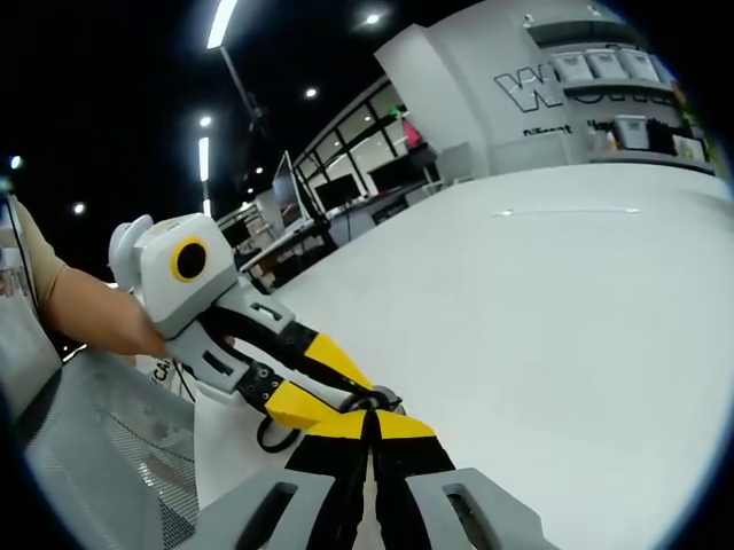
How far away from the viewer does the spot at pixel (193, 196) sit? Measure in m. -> 3.160 m
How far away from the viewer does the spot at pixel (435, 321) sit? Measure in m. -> 0.212 m
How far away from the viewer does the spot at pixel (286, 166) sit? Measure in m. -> 0.654 m
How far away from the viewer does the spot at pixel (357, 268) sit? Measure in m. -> 0.458 m
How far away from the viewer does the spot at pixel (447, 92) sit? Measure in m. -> 1.529 m
